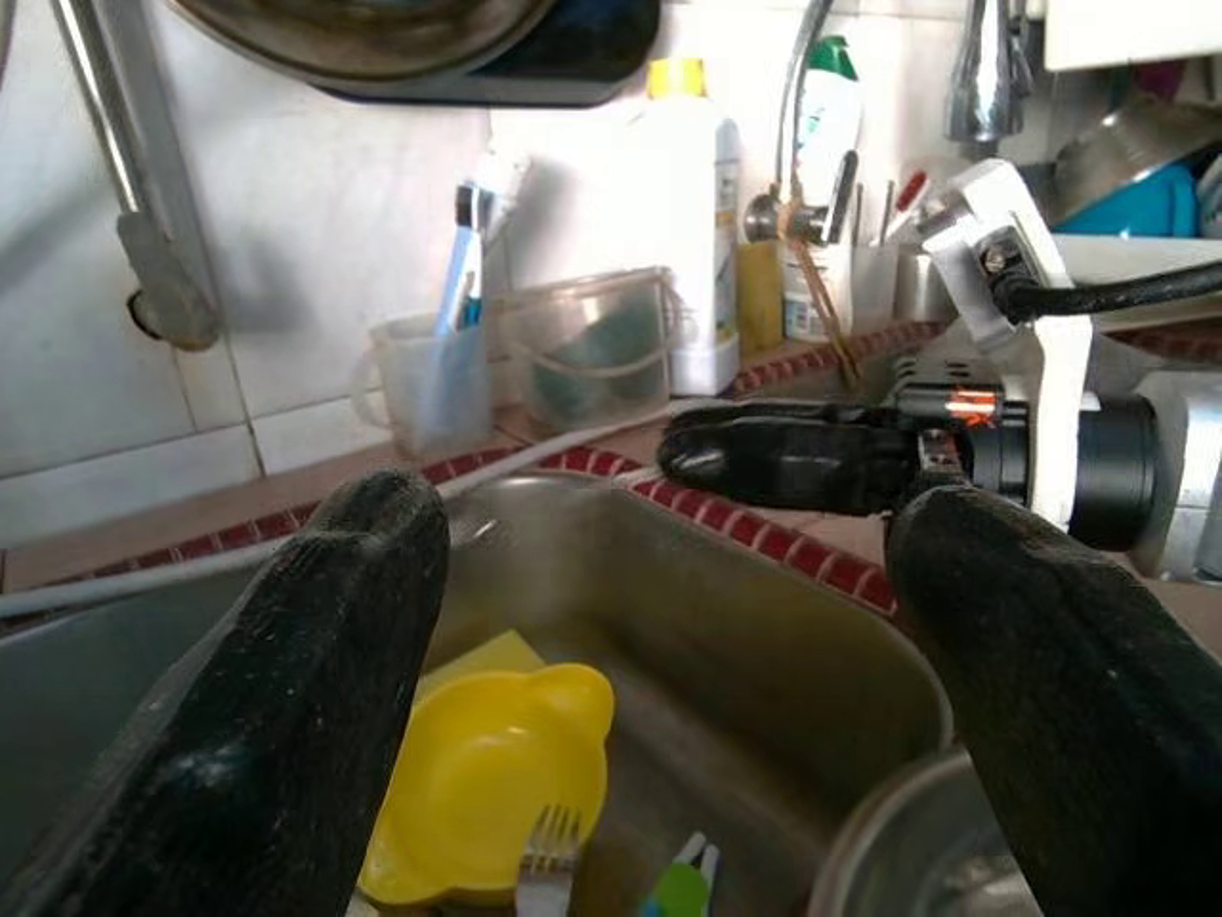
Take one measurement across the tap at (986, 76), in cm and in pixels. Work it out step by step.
Physical size ≈ 5.4 cm
Endpoints: (953, 69), (1031, 87)
Apparent size = √((1031 − 953)² + (87 − 69)²) = 80 px
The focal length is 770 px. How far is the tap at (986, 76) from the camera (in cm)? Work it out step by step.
Depth = focal length × physical size / apparent size = 770 × 5.4 / 80 = 52.0 cm
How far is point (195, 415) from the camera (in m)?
0.46
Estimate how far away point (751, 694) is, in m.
0.40
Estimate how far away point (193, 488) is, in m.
0.46
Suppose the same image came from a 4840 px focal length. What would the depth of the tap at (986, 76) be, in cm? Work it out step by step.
Depth = focal length × physical size / apparent size = 4840 × 5.4 / 80 = 326.7 cm
